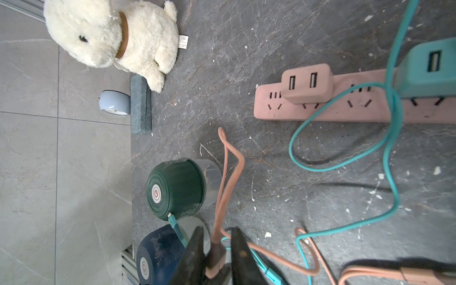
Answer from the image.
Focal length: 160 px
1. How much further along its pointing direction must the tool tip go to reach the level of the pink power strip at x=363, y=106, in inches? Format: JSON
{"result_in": 3.7}
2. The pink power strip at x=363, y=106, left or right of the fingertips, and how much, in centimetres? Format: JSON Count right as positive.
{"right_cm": 14.1}
